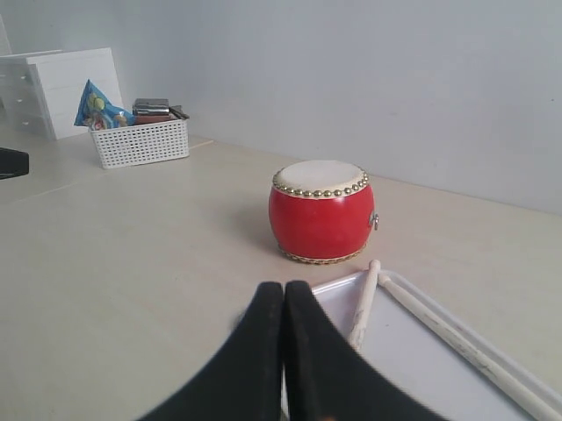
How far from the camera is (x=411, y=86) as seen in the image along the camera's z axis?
0.72 metres

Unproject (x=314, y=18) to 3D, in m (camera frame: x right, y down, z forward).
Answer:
(0.065, -0.324, 0.807)

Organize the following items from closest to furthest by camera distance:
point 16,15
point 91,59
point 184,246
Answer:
point 184,246 → point 91,59 → point 16,15

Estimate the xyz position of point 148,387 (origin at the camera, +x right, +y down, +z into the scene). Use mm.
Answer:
(-117, 173, 389)

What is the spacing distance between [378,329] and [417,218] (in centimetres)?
26.6

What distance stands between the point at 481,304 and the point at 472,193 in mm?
294

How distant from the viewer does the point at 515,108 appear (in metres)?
0.62

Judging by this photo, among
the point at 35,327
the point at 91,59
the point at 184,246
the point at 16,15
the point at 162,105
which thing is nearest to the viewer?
the point at 35,327

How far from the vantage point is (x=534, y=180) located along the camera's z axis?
2.093 feet

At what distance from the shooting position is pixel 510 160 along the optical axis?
65.1 centimetres

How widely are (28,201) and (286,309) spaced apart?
0.89m

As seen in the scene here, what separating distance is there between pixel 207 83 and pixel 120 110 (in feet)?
0.76

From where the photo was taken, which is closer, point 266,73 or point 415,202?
point 415,202

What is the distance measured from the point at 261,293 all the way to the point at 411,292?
41.1cm

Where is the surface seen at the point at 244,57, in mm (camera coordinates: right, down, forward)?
(-79, -306, 975)

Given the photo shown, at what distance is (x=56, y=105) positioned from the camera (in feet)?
4.36

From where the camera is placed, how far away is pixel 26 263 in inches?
24.18

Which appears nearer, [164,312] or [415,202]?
[164,312]

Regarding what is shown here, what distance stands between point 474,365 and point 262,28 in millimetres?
749

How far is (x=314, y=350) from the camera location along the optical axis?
8.1 centimetres

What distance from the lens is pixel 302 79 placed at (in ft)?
2.88

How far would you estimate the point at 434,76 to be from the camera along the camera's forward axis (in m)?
0.69
